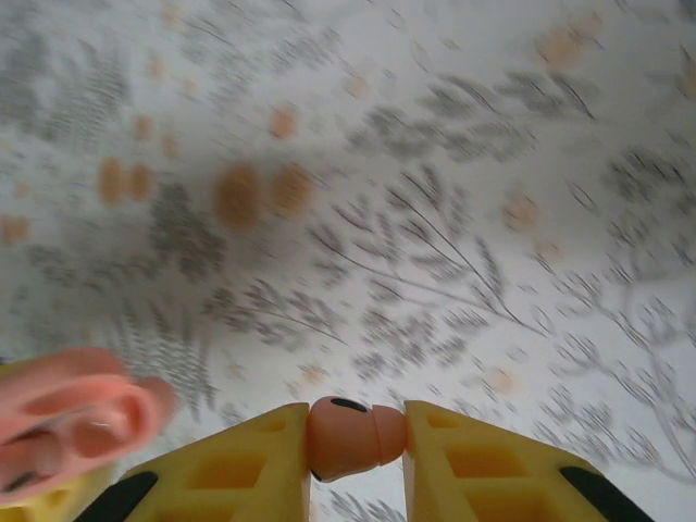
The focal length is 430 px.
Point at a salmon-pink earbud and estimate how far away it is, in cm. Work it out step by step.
Pixel: (353, 437)
Edges: (356, 404), (356, 472)
Apparent span = 472 - 404 = 68 px
Actual span ≈ 1.3 cm
Depth = focal length · actual span / apparent span = 430 · 1.3 / 68 = 8.2 cm
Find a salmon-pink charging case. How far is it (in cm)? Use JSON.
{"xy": [76, 413], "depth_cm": 12.9}
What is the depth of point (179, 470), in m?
0.064
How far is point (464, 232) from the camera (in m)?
0.178
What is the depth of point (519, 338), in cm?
16.6
